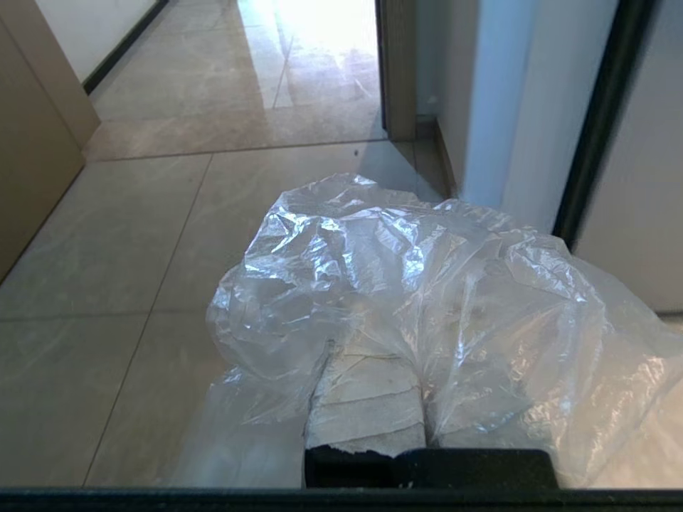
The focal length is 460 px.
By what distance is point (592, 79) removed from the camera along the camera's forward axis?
1.895 ft

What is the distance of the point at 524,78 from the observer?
584 millimetres

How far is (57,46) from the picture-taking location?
4.748ft

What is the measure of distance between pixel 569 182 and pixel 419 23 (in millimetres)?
683

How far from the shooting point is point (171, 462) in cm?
78.1

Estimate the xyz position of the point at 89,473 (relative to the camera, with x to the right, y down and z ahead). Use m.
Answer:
(-0.419, 0.363, 0.783)

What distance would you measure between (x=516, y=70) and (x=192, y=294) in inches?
30.96

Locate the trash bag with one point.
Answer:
(447,299)

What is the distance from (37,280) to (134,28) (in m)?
1.602

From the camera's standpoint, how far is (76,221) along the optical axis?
1.274 meters

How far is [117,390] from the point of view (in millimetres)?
889

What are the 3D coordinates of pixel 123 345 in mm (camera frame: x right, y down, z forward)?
(-444, 184, 961)

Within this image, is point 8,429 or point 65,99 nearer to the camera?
point 8,429

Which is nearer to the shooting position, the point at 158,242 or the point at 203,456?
the point at 203,456

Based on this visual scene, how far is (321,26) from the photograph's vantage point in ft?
6.890

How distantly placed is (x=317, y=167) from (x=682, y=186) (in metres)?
0.901

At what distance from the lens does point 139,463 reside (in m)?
0.784

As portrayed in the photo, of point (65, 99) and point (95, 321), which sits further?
point (65, 99)
